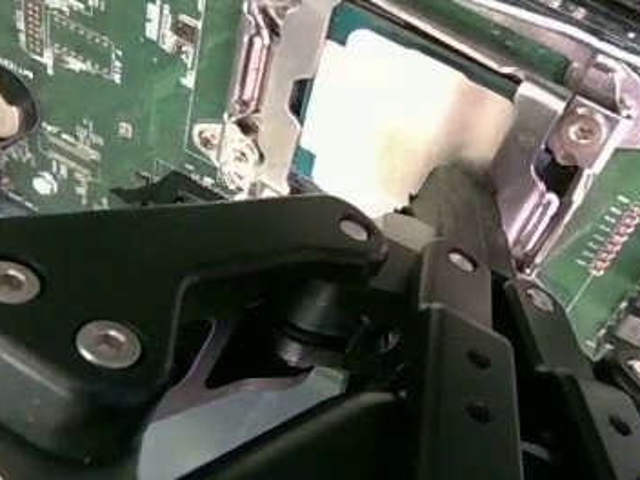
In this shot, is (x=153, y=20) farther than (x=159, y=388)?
Yes

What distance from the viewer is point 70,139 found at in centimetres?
21.8

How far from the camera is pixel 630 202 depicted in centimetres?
14.8

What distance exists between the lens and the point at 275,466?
0.074 meters

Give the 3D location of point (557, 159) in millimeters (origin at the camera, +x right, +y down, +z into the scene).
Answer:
(50, -17, 149)

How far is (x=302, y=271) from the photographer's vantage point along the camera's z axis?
106 millimetres

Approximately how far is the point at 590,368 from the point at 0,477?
0.083m

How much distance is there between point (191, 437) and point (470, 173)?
11.8 cm

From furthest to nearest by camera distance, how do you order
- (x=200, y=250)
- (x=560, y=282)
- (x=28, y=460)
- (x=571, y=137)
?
1. (x=560, y=282)
2. (x=571, y=137)
3. (x=200, y=250)
4. (x=28, y=460)

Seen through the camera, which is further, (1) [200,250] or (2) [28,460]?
(1) [200,250]

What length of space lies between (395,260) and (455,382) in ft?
0.124

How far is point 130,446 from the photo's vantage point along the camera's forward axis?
77 mm

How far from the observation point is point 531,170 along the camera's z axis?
0.472ft

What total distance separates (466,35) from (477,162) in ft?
0.085

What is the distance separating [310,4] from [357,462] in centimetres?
10.3

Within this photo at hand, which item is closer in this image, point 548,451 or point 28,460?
point 28,460

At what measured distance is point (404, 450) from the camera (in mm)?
79

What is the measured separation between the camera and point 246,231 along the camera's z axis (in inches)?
4.05

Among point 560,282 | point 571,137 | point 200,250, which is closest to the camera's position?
point 200,250

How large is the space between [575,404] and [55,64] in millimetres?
167

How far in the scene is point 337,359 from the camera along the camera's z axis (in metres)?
0.115

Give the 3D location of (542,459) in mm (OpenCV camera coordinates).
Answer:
(30, 29, 93)

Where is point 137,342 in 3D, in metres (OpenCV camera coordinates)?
(-0.019, 0.011, 0.078)
